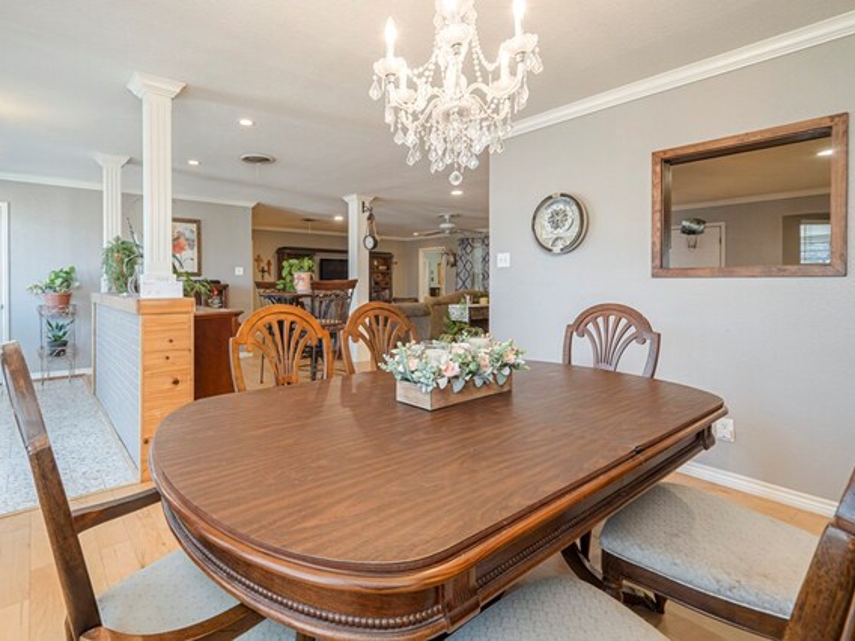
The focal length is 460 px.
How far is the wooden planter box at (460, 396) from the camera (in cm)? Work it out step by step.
Endpoints: (394, 394), (511, 389)
Actual size: about 34.5 cm
Size in pixels = sqrt((511 - 394)^2 + (394 - 389)^2) = 117 px
Distance = focal length * actual size / size in pixels = 460 * 34.5 / 117 = 135.6 cm
